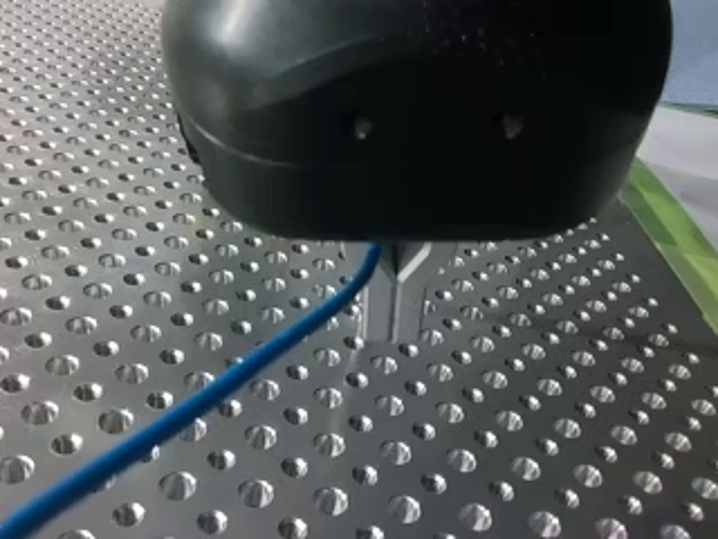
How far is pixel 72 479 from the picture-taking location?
0.17 m

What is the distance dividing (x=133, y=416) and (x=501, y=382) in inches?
4.94

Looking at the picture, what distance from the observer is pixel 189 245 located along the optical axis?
272 millimetres

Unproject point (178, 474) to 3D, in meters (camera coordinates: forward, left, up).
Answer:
(0.176, 0.047, -0.054)

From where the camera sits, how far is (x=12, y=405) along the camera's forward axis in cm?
18.4

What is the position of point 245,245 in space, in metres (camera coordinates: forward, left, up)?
(0.281, 0.047, 0.010)

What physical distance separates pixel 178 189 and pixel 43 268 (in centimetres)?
8.4

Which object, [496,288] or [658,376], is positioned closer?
[658,376]

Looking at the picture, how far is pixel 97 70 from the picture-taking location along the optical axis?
0.42 m

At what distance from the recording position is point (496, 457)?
0.678 ft

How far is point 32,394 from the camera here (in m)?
0.19

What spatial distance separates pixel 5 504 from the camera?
0.16m

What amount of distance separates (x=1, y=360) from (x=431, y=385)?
0.442ft

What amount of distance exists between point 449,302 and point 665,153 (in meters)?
0.34

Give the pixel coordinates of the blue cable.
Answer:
[196, 405]

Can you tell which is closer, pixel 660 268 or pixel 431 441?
pixel 431 441

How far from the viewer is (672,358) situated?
276 millimetres

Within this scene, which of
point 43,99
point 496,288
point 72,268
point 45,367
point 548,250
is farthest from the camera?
point 43,99
